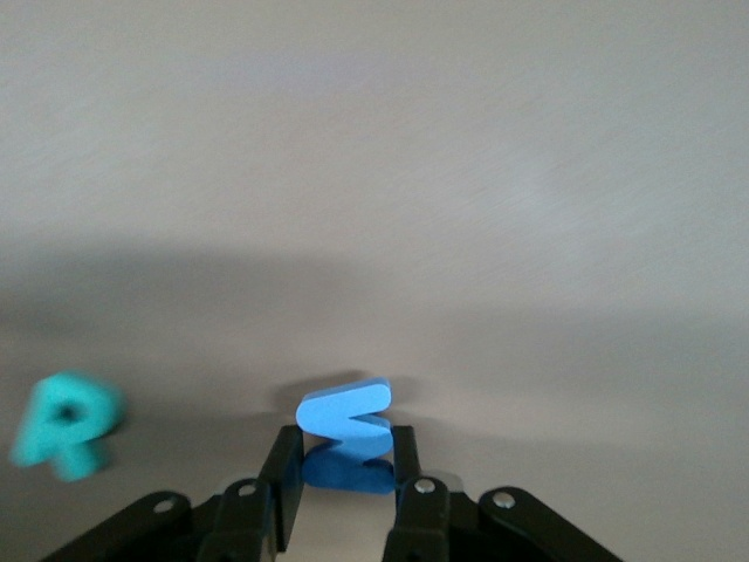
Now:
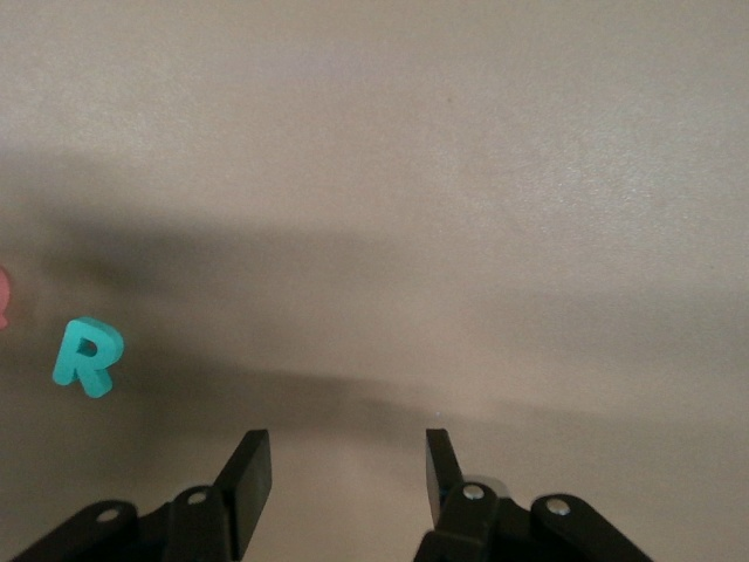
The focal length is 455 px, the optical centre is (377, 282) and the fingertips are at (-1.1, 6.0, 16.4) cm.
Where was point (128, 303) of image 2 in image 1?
[105, 352]
